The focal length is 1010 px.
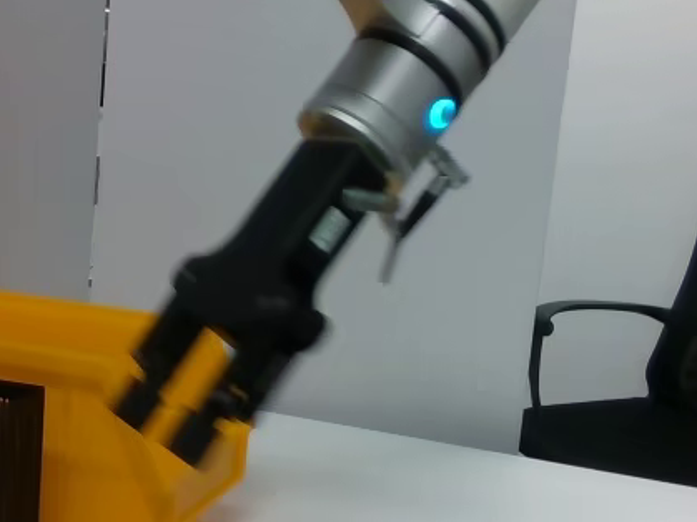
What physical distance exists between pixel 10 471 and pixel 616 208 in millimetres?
2219

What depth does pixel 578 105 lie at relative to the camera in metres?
2.53

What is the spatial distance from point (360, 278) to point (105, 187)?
0.801ft

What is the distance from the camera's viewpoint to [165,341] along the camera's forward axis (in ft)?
1.36

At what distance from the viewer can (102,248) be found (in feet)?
2.98

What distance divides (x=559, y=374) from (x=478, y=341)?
5.665 feet

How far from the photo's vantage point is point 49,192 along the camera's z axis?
830 millimetres

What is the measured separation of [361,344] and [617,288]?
1760 mm

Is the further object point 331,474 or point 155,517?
point 331,474

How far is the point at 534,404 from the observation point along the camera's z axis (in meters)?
2.17

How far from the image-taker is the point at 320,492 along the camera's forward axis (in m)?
0.69

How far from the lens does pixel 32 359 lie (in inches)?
19.92

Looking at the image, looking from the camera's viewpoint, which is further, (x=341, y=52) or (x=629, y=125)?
(x=629, y=125)

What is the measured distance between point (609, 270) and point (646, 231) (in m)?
0.12

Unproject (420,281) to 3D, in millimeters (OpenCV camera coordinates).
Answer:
(61, 18, 878)

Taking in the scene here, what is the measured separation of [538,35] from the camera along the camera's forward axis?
33.34 inches

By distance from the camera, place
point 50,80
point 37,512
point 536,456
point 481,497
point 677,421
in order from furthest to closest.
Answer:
point 677,421 → point 536,456 → point 50,80 → point 481,497 → point 37,512

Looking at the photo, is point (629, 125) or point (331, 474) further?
point (629, 125)

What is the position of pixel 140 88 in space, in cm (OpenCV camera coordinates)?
(-18.4, -15.3, 89.1)

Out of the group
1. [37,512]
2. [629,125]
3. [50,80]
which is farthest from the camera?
[629,125]

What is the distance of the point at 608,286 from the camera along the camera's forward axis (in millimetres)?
2537

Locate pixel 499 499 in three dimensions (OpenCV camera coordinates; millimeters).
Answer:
(105, 166, 714)

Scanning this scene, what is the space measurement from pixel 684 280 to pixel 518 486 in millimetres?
1709
